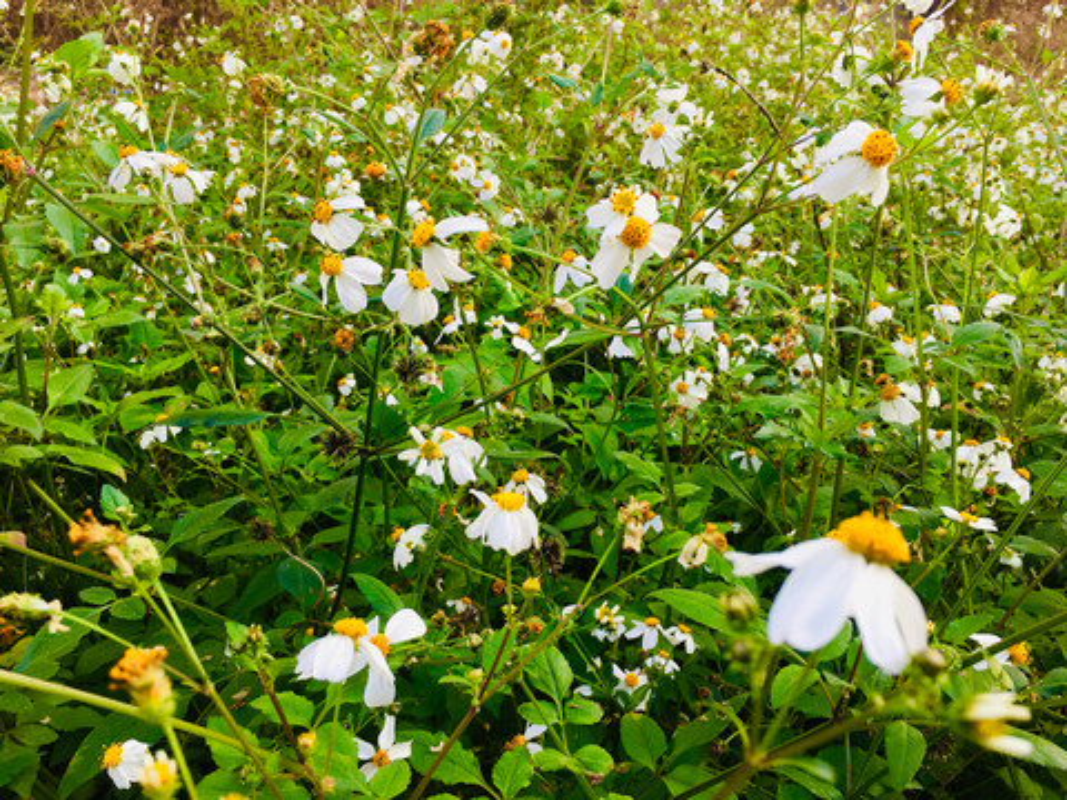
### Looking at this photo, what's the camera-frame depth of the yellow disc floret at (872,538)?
It's 5.4 in away.

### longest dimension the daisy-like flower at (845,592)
Somewhere around 1.1 in.

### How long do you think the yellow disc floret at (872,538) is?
Roughly 0.4 in at its longest.

